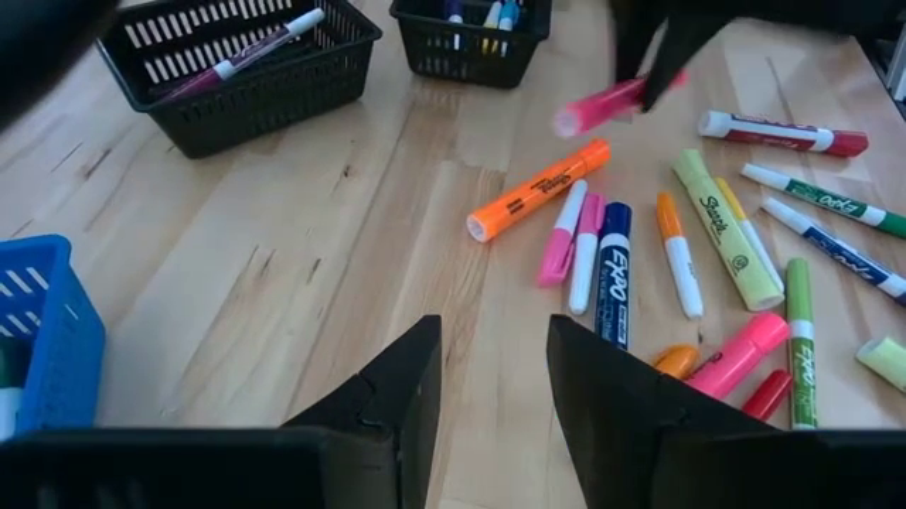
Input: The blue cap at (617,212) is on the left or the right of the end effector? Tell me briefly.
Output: Going by the photo, right.
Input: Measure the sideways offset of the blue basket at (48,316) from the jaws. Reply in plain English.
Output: 164 millimeters to the left to line up with the blue basket at (48,316).
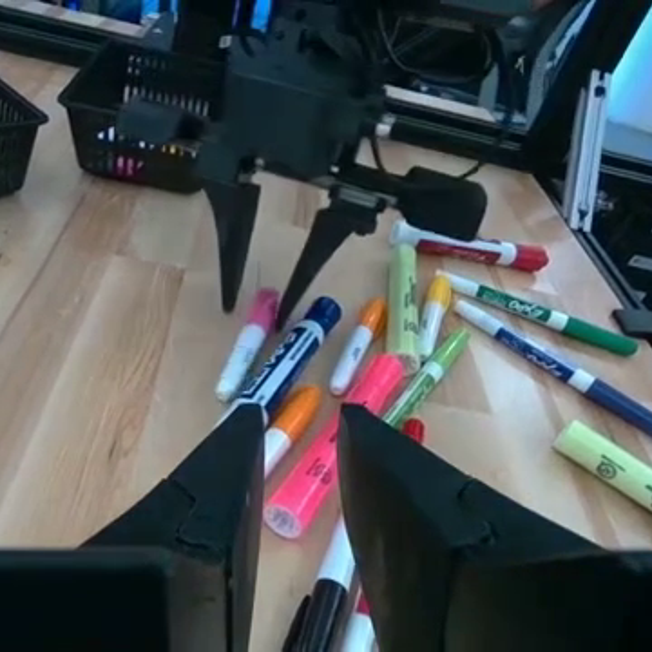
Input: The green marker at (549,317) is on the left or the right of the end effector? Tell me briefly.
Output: Going by the photo, right.
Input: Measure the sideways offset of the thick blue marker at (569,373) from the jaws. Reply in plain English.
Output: 174 millimeters to the right to line up with the thick blue marker at (569,373).
